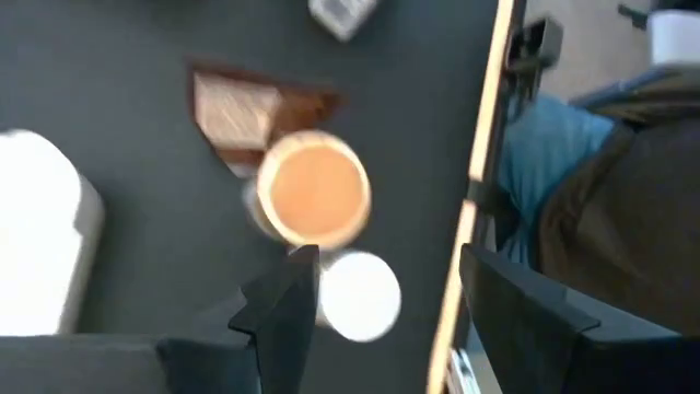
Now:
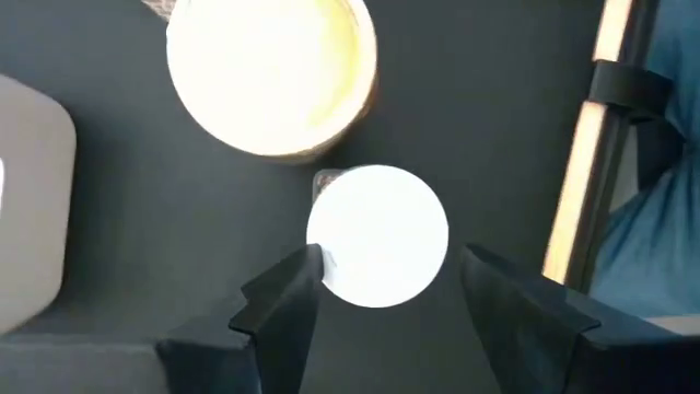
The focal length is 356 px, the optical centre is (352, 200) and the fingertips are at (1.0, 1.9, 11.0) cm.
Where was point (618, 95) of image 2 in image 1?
[482, 199]
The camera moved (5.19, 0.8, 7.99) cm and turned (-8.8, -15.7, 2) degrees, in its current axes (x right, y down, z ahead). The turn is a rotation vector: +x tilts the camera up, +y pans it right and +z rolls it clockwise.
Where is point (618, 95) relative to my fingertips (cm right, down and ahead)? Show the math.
In image 1: (482, 199)
Lens distortion: small
Corrected for the turn = (482, 199) rotated by (8.8, 15.7, -2) degrees = (610, 132)
Disparity in y = 132 − 95 = 37 px
Pixels from centre = 132 − 200 = -68 px
Depth = (focal length × move down − pixels from centre × move ahead) / disparity = (356 × 0.8 − (-68) × 7.99) / 37 = (284.8 − (-543.32)) / 37 = 828.12 / 37 = 22.4 cm
Right of the camera ≈ 17.0 cm
Down from the camera ≈ -6.7 cm
From the fingertips = (right, down, depth) − fingertips = (17.0, -6.7, 22.4) − (1.0, 1.9, 11.0) = (16.0, -8.6, 11.4) cm
If I closed now, would that point be between the fingertips? no
